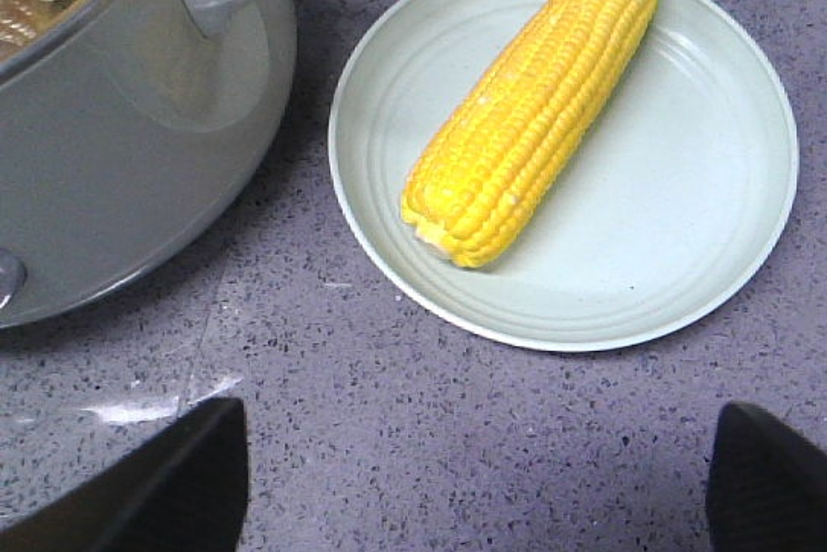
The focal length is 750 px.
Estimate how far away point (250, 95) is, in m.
0.287
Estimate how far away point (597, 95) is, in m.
0.314
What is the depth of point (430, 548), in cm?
27.9
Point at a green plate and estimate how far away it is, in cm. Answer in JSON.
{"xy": [686, 217], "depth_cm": 32.4}
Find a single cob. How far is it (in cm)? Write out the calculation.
Location: (533, 99)
Opposite edges: (500, 54), (594, 119)
Apparent span = √((594 - 500)² + (119 - 54)²) = 114 px
Actual span ≈ 4.7 cm
Distance = focal length × actual span / apparent span = 750 × 4.7 / 114 = 30.9 cm
